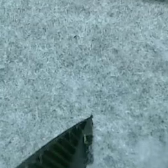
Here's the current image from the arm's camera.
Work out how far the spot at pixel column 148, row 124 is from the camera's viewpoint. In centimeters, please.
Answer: Around 13 cm
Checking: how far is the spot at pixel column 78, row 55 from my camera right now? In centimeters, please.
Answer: Around 15 cm
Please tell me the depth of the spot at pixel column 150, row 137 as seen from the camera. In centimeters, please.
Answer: Around 13 cm
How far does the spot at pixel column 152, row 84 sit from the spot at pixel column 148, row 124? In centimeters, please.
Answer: Around 2 cm
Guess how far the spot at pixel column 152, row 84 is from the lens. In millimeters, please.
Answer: Around 136 mm
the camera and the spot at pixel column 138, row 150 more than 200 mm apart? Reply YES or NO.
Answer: NO
